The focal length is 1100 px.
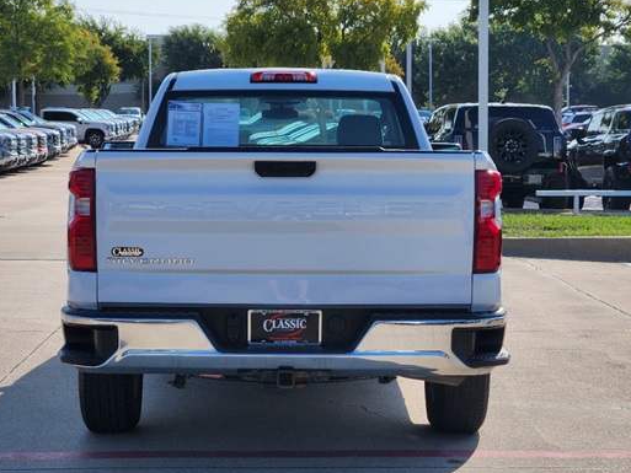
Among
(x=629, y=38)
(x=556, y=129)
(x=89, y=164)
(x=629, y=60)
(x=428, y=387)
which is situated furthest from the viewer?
(x=629, y=60)

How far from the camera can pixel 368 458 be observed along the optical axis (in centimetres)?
569

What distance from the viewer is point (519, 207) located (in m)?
19.8

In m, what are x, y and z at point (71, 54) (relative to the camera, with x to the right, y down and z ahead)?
(-10.52, -7.87, 47.10)

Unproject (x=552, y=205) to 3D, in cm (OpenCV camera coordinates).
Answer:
(418, -54, 1947)

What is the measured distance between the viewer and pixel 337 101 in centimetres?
707

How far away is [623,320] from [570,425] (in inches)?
144

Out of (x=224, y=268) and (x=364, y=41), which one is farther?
(x=364, y=41)

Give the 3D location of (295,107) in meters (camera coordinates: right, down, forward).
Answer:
(-0.13, -0.83, 7.03)

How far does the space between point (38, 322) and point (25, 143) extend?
73.6ft

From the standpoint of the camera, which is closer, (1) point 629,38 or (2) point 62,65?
(1) point 629,38

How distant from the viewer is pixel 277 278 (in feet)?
16.8

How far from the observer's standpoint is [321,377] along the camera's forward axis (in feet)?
17.3

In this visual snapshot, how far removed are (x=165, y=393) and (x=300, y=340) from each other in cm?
214

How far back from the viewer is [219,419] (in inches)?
255

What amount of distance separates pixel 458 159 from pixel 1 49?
4365cm

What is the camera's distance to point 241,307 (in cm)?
515

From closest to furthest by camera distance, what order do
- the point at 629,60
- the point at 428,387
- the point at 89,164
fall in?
the point at 89,164 → the point at 428,387 → the point at 629,60

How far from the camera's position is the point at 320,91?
6.93 m

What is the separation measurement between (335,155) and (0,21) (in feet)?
144

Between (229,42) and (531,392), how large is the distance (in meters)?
35.0

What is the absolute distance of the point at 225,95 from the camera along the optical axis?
695 cm

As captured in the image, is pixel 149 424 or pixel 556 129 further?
pixel 556 129
